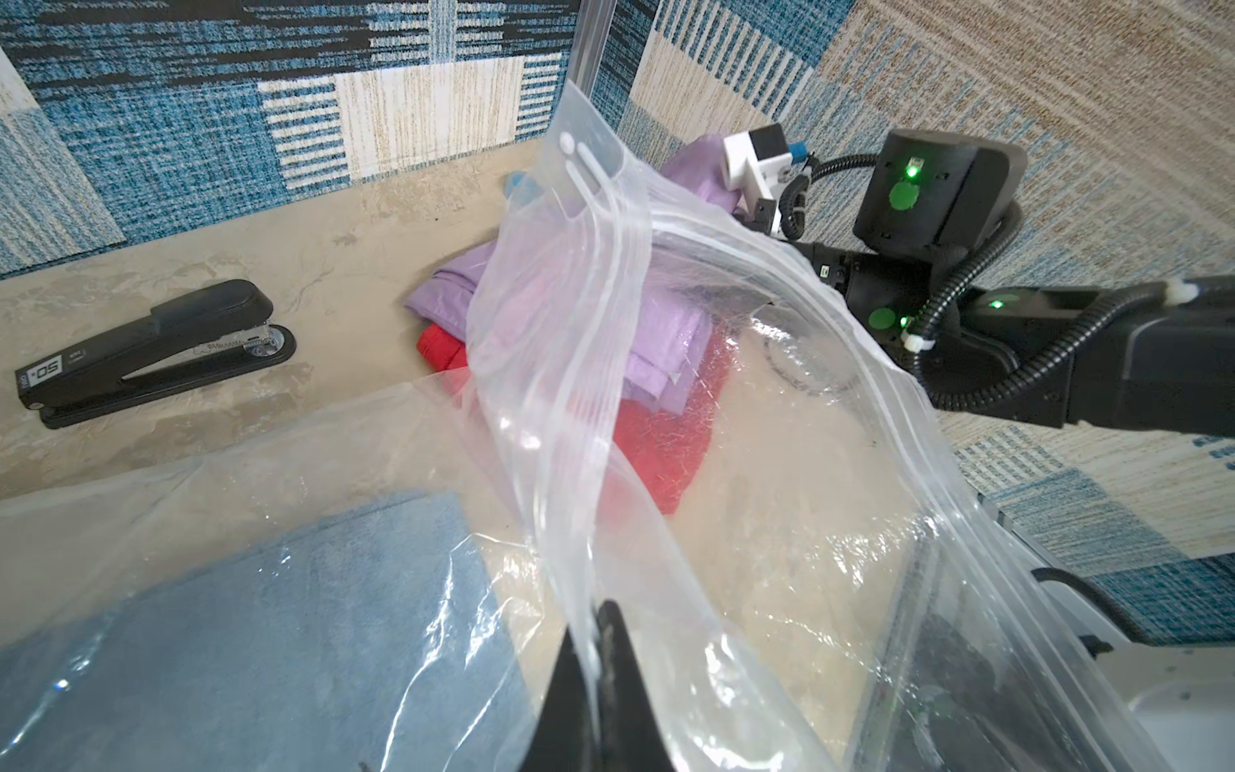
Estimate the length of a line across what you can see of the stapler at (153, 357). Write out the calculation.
True span ≈ 6.1 cm
Edges: (142, 318), (165, 397)
Apparent span = √((165 − 142)² + (397 − 318)²) = 82 px
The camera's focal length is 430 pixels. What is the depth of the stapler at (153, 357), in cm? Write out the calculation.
Depth = focal length × true span ÷ apparent span = 430 × 6.1 ÷ 82 = 32.0 cm
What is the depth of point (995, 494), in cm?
54.6
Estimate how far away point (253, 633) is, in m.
0.244
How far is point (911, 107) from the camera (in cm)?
43.3
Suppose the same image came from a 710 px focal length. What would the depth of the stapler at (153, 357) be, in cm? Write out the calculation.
Depth = focal length × true span ÷ apparent span = 710 × 6.1 ÷ 82 = 52.8 cm
